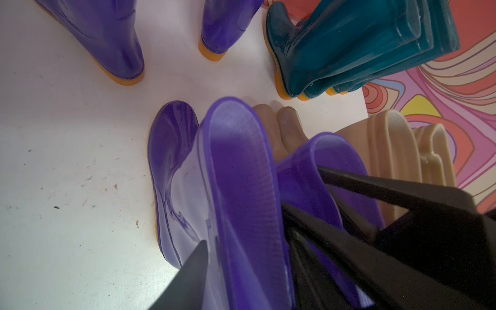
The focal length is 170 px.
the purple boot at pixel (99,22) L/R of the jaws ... left
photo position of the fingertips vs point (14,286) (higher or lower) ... higher
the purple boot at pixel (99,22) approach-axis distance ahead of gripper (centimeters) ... 15
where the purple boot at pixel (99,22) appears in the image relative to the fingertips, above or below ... above
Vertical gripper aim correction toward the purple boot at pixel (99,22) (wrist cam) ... up
